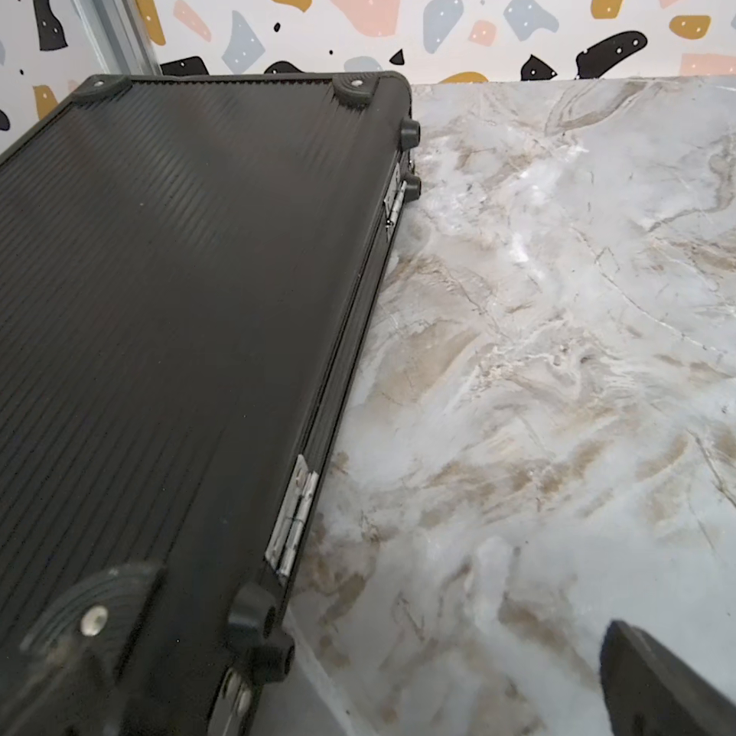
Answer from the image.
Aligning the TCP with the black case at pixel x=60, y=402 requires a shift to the left.
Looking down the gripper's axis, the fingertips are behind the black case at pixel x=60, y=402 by 8.0 centimeters.
